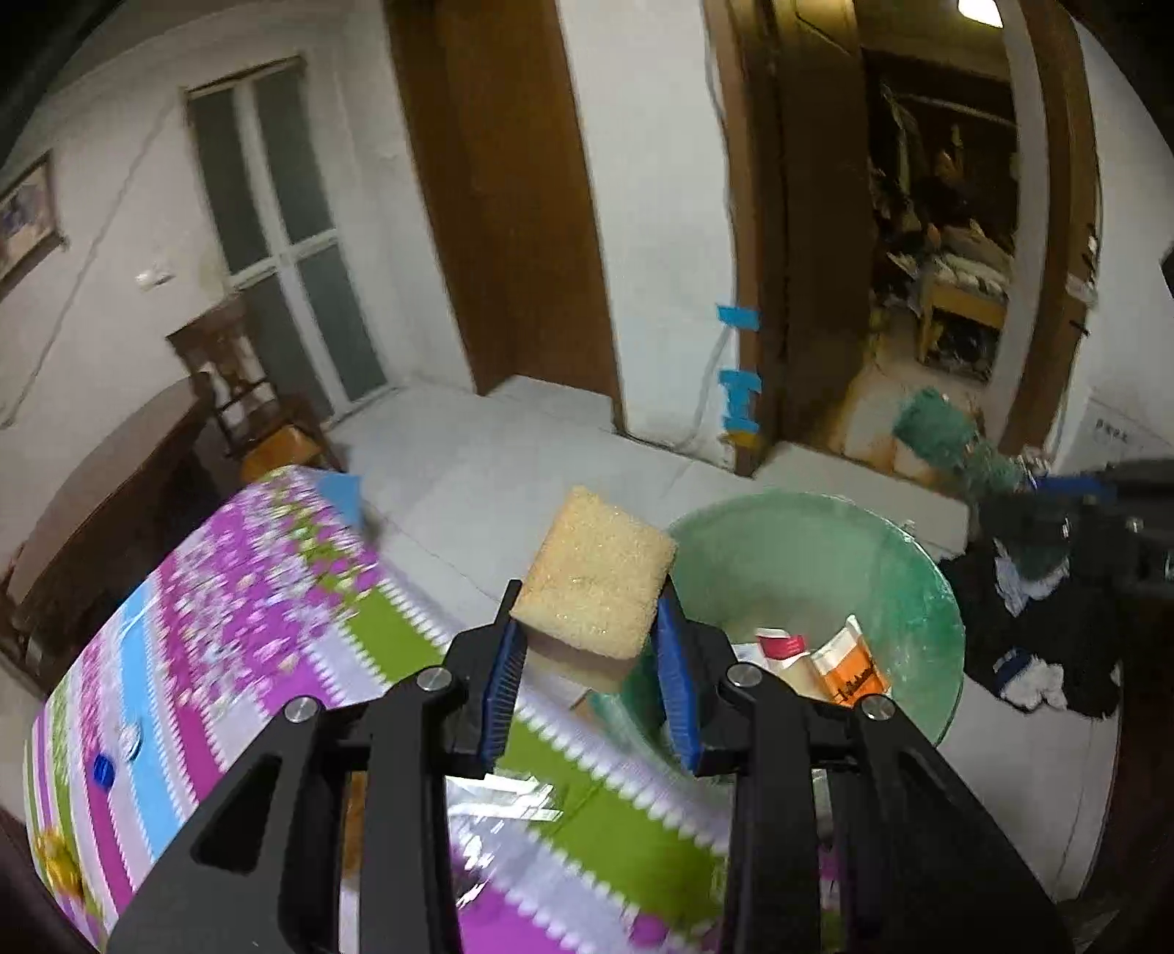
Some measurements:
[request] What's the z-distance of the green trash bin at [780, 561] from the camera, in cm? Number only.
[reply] 34.7
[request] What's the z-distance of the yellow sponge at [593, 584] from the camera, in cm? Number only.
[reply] 10.7
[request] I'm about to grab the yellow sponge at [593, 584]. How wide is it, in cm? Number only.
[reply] 3.2
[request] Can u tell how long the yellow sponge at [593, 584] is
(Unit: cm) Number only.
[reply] 4.5
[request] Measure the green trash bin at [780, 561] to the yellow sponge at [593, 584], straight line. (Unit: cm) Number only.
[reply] 28.9
